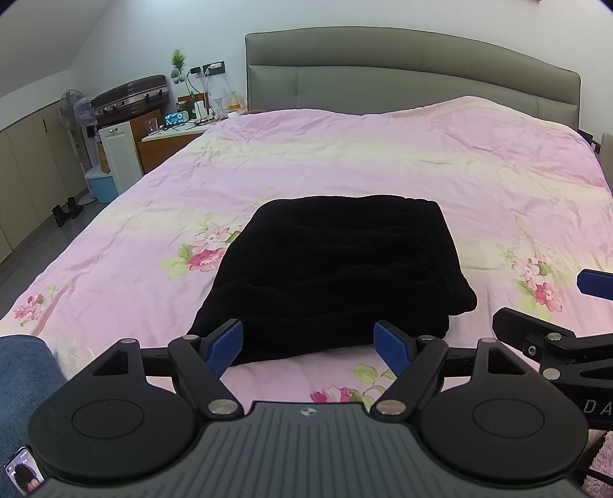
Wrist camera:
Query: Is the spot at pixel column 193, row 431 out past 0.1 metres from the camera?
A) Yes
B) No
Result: B)
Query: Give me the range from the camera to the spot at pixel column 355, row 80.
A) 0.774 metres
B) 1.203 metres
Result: B)
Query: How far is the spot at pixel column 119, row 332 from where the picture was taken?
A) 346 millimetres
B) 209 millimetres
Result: A)
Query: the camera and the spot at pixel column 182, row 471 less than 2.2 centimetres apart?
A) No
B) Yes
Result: A)
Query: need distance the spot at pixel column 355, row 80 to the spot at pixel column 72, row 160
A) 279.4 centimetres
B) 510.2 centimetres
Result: A)
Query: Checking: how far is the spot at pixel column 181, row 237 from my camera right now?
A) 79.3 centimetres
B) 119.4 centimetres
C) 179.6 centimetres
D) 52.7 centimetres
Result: D)
